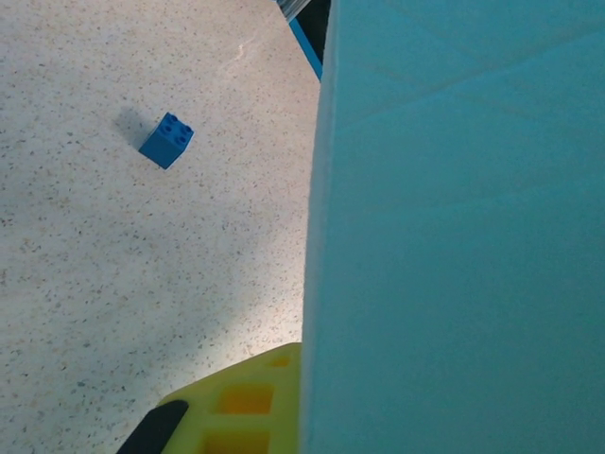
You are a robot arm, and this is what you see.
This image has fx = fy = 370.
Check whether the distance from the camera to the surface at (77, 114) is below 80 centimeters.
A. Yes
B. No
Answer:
A. Yes
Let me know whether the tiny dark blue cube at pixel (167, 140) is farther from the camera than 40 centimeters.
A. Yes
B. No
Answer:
B. No
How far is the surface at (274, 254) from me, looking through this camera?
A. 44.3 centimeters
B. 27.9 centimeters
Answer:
A. 44.3 centimeters
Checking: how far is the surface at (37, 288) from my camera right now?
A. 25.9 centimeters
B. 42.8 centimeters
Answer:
A. 25.9 centimeters
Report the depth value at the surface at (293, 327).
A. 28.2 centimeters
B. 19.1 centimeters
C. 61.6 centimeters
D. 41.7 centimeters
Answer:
D. 41.7 centimeters
